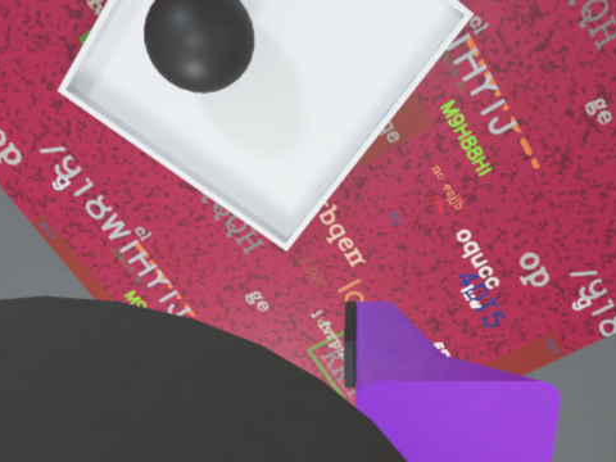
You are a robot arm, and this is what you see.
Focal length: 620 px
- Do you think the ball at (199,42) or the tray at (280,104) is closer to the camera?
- The ball.
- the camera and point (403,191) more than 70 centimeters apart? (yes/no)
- No.
